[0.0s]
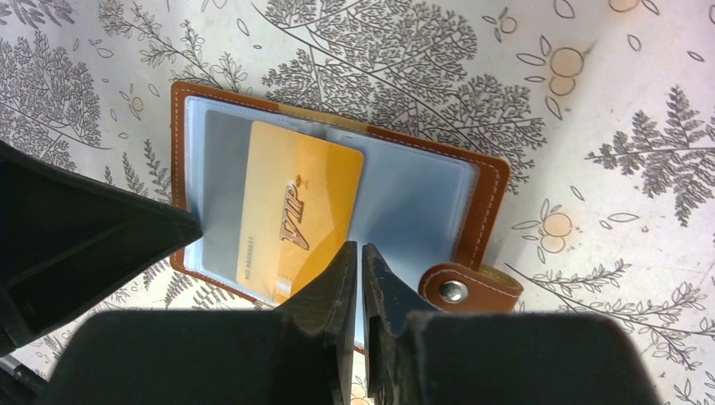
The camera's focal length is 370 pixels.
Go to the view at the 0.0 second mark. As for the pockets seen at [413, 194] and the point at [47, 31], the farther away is the point at [47, 31].
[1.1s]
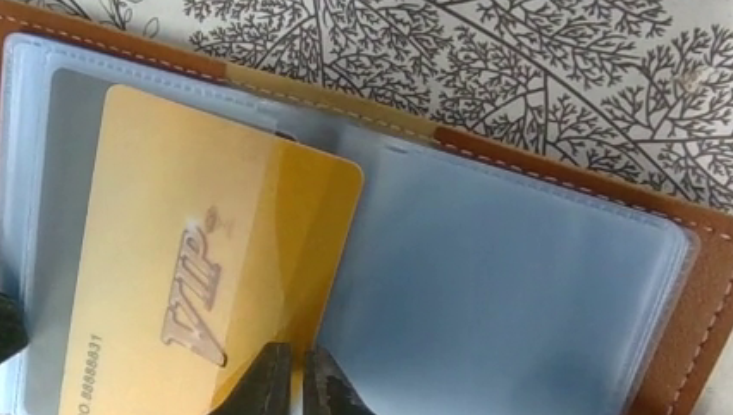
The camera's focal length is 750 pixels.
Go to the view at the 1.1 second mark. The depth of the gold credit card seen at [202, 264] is 15.2 cm.
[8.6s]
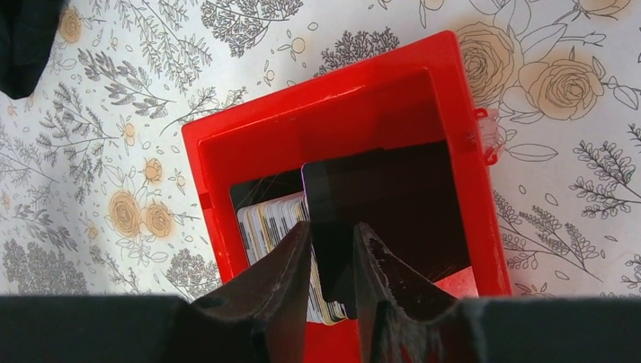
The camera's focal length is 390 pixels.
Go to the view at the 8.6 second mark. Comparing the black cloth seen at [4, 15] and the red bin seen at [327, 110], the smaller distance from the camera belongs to the red bin.
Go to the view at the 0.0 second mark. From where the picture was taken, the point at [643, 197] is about 13.0 cm away.
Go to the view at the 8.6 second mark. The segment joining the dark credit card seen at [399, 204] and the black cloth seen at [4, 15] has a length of 35.1 cm.
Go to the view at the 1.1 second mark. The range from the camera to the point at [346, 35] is 14.6 cm.
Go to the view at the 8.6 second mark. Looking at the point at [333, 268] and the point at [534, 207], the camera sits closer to the point at [333, 268].
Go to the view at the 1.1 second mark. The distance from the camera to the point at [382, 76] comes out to 14.6 cm.
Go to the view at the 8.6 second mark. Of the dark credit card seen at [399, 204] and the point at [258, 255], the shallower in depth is the dark credit card seen at [399, 204].
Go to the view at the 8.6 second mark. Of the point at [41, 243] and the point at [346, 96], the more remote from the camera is the point at [41, 243].
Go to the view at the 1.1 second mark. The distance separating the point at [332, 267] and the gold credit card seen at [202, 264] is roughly 2.8 cm.
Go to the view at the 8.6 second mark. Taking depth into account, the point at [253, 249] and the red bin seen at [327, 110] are 7.2 cm apart.
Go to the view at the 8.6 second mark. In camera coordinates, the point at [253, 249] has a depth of 17.8 cm.
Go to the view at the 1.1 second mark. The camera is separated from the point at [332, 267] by 14.6 cm.
